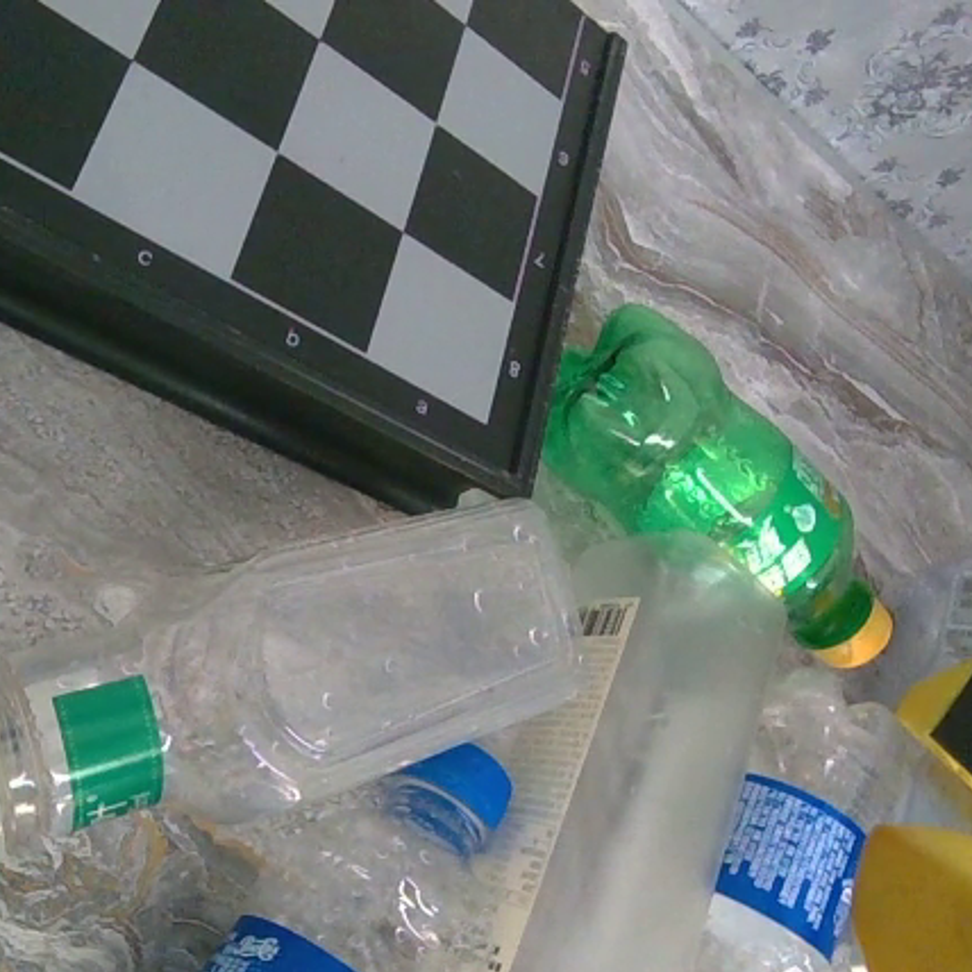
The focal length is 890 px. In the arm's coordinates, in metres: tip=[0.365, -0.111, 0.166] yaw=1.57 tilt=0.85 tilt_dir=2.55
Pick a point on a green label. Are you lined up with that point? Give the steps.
Green label: at (110, 721)
Going straight down, the gripper lands at: (120, 819)
Offset right in the picture ≈ -0.006 m
Offset up in the picture ≈ 0.020 m
Picture right, in the arm's axes = (cos(yaw), sin(yaw)) = (cos(1.57), sin(1.57)) = (0.001, 1.000)
Picture up, in the arm's axes = (-sin(yaw), cos(yaw)) = (-1.000, 0.001)
Move = offset right × picture right + offset up × picture up = -0.006 × (0.001, 1.000) + 0.020 × (-1.000, 0.001) = (-0.020, -0.006) m
Goal = tip + move = (0.365, -0.111) + (-0.020, -0.006) = (0.345, -0.117) m
Length of the move = √((-0.020)² + (-0.006)²) = 0.021 m
Lined up (within 0.02 m)? 0.021 ≥ 0.02, so no
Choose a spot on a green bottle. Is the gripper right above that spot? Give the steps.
Green bottle: at (655, 441)
Going straight down, the gripper lands at: (120, 819)
Offset right in the picture ≈ 0.153 m
Offset up in the picture ≈ 0.107 m
Picture right, in the arm's axes = (cos(yaw), sin(yaw)) = (cos(1.57), sin(1.57)) = (0.001, 1.000)
Picture up, in the arm's axes = (-sin(yaw), cos(yaw)) = (-1.000, 0.001)
Move = offset right × picture right + offset up × picture up = 0.153 × (0.001, 1.000) + 0.107 × (-1.000, 0.001) = (-0.107, 0.153) m
Goal = tip + move = (0.365, -0.111) + (-0.107, 0.153) = (0.258, 0.042) m
Length of the move = √((-0.107)² + 0.153²) = 0.187 m
Lined up (within 0.02 m)? 0.187 ≥ 0.02, so no
